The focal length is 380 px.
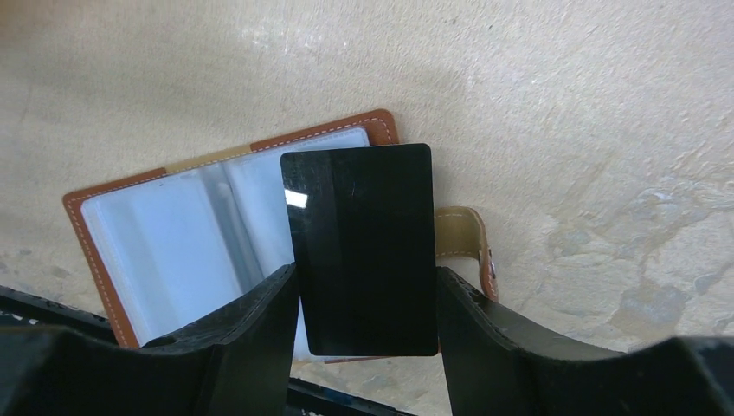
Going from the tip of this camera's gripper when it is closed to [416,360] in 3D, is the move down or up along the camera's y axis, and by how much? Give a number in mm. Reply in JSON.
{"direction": "down", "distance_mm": 41}

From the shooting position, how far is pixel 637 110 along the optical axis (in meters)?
0.133

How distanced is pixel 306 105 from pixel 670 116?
0.436ft

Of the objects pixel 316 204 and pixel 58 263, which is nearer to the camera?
pixel 316 204

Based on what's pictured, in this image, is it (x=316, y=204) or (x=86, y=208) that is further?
(x=86, y=208)

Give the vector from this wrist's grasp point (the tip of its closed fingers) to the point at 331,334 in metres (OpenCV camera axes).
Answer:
(-0.015, 0.022, 0.002)

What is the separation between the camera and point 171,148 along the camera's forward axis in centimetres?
16.0

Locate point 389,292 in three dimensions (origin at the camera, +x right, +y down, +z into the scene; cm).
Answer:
(0.6, 3.0, 14.3)

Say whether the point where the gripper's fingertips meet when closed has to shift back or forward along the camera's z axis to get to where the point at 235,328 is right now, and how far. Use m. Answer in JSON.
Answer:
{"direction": "back", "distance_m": 0.066}

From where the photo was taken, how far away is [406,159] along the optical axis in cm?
12.9

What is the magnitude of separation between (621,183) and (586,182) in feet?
0.041

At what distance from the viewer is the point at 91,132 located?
0.163 meters

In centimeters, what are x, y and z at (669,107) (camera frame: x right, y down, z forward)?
(10.4, -3.7, 13.1)

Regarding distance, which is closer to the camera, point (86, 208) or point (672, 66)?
point (672, 66)

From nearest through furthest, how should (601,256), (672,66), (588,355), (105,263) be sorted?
(588,355) → (672,66) → (601,256) → (105,263)

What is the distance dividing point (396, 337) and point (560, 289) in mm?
70

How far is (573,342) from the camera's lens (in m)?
0.076

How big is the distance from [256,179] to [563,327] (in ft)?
0.464

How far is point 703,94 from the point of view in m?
0.129

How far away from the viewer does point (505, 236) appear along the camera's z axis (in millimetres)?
151

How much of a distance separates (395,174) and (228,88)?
78mm

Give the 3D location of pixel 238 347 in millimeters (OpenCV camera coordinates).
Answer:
(-27, 27, 75)

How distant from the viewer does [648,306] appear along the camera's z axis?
0.151 m

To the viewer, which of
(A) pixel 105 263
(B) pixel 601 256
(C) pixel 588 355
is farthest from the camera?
(A) pixel 105 263

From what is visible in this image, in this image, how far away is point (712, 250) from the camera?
142 mm

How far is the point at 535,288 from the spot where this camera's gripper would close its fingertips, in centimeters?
6.9

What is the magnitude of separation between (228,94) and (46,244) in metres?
0.125
